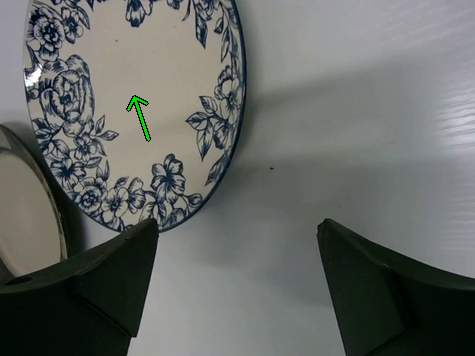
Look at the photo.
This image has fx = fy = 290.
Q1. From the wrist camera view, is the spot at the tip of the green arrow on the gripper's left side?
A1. yep

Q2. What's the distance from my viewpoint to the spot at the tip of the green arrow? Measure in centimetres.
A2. 22.1 cm

